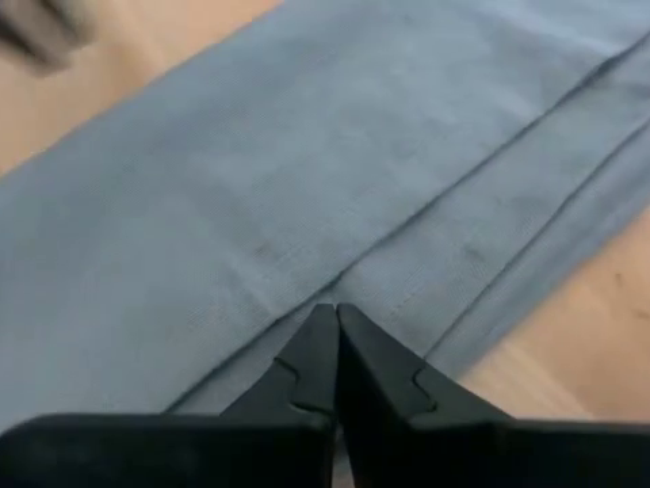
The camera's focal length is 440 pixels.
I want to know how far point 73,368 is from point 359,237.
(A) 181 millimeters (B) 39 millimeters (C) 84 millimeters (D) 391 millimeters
(C)
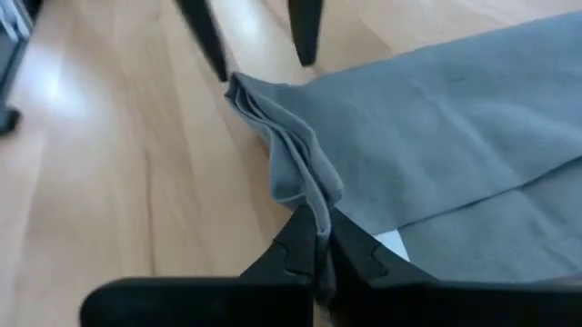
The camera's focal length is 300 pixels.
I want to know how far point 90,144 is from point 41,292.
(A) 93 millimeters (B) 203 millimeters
(A)
